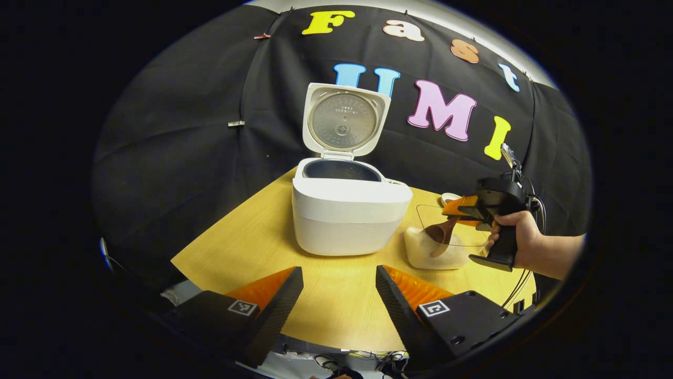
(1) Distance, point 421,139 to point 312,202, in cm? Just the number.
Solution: 71.3
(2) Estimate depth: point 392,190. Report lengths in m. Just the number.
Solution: 0.288
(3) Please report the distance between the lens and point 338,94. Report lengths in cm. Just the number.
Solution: 38.5
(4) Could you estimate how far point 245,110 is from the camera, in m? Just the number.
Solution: 0.725
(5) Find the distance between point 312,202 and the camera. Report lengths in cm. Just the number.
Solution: 25.6
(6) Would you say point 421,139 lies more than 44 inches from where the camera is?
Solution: no
